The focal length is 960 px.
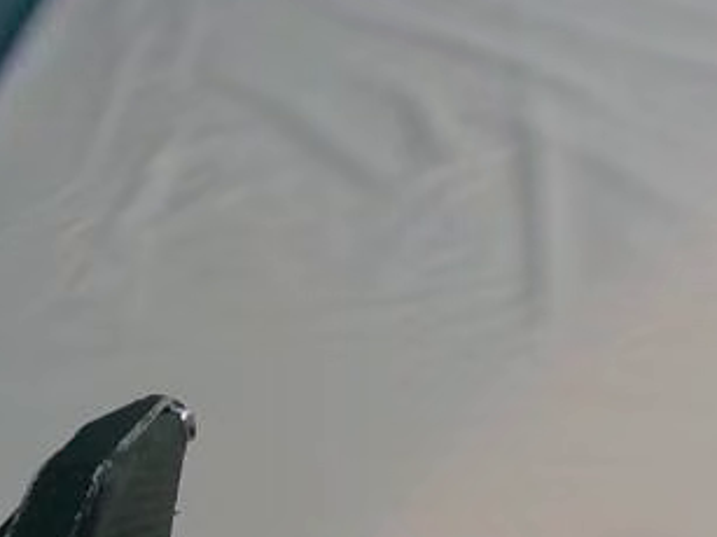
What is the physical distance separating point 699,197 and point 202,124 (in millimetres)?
344

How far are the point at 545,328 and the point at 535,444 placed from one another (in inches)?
3.00

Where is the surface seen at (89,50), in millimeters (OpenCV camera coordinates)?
(-208, -169, 764)

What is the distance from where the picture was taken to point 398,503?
1.513ft

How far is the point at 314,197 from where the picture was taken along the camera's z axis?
62.3cm

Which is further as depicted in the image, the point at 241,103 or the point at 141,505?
the point at 241,103

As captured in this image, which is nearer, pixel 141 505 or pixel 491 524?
pixel 141 505

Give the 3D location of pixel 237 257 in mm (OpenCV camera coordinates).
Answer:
(-73, -6, 586)

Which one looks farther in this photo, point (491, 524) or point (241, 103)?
point (241, 103)

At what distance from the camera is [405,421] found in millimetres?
495

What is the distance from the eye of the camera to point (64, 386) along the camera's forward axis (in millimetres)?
521

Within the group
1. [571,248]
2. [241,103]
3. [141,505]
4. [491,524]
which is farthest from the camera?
[241,103]

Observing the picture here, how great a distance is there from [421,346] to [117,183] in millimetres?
246

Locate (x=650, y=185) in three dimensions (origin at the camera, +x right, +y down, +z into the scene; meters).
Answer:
(0.182, -0.051, 0.590)

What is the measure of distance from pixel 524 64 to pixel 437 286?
0.239m

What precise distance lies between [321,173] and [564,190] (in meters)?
0.160

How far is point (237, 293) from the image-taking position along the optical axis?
565 mm

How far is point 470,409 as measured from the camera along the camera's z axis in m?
0.496

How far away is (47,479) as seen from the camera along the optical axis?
8.5 centimetres

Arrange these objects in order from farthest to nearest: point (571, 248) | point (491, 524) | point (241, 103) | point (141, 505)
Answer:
point (241, 103) > point (571, 248) > point (491, 524) > point (141, 505)

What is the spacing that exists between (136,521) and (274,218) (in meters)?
0.521

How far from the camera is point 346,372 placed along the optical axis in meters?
0.520

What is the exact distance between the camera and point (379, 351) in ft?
1.737
